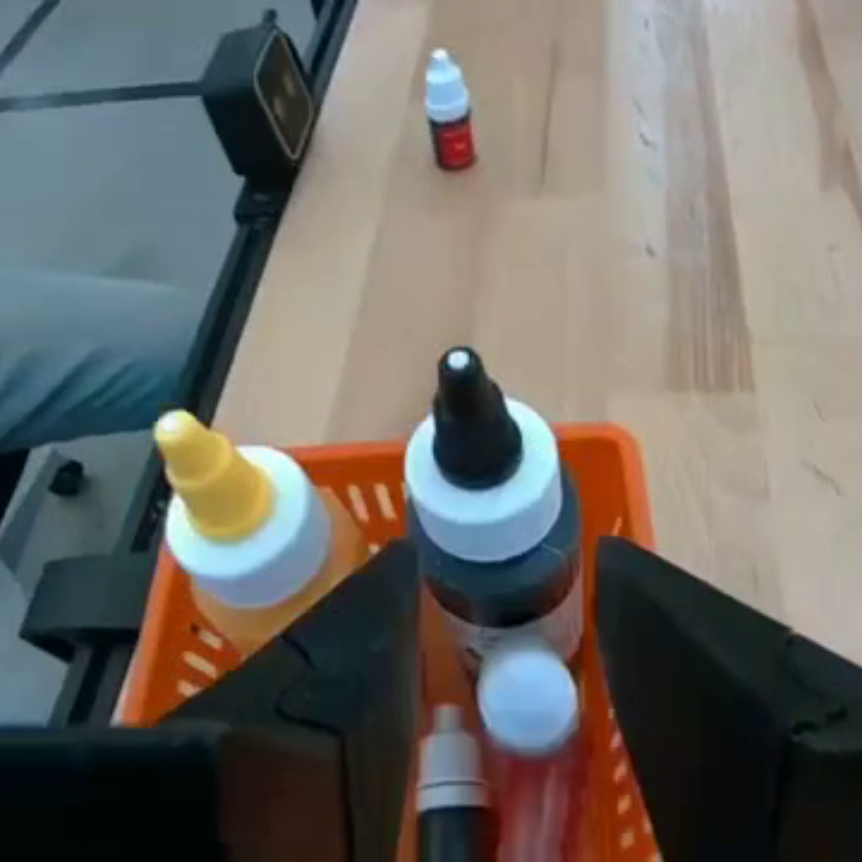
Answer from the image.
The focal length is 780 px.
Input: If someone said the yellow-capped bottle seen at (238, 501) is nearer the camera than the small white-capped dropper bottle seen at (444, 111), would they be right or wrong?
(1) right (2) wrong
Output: 1
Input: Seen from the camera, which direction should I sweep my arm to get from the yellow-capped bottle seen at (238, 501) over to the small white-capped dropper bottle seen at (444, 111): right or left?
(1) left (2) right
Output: 2
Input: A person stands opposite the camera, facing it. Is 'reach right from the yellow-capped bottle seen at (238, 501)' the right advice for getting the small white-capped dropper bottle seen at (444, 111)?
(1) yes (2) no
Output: 2
